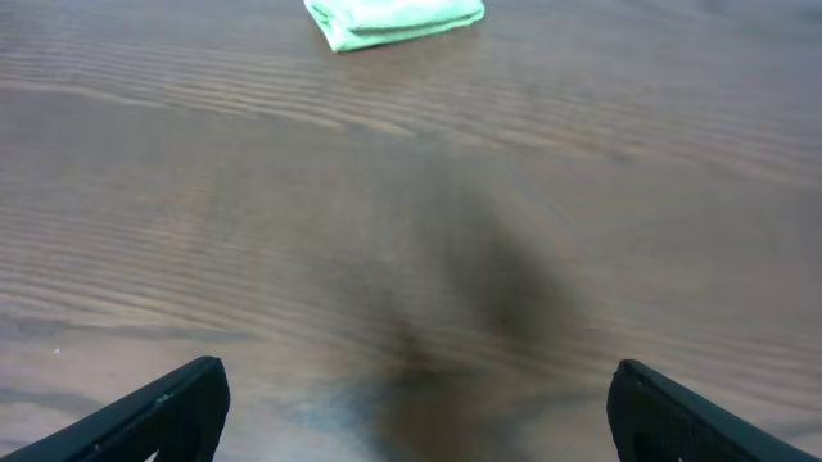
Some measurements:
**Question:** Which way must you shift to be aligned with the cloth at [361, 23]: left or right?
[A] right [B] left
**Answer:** B

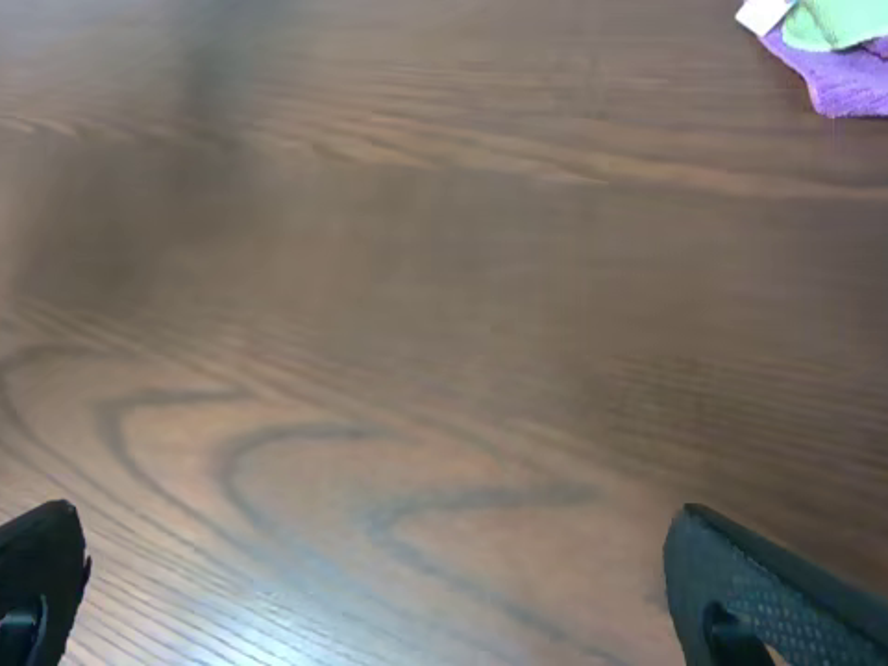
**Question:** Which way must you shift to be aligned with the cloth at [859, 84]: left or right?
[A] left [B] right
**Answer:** B

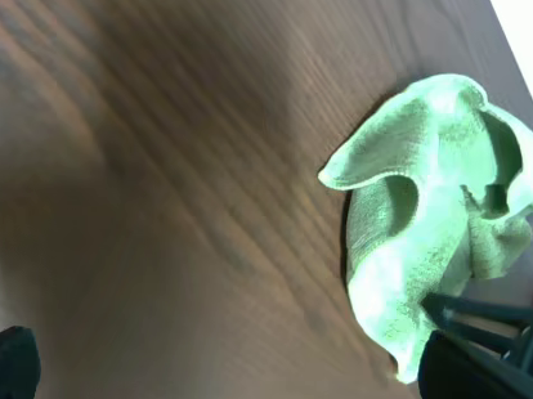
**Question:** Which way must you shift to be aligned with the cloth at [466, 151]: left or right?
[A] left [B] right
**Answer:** B

